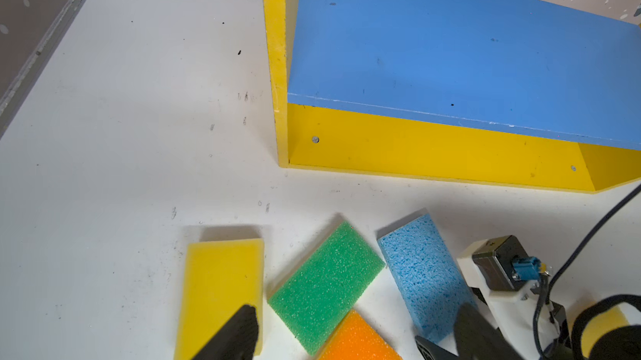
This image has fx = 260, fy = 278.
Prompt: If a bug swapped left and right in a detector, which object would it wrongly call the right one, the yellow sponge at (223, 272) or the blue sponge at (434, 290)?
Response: the yellow sponge

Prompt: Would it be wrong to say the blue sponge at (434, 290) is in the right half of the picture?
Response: no

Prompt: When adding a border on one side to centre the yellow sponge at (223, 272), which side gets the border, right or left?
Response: left

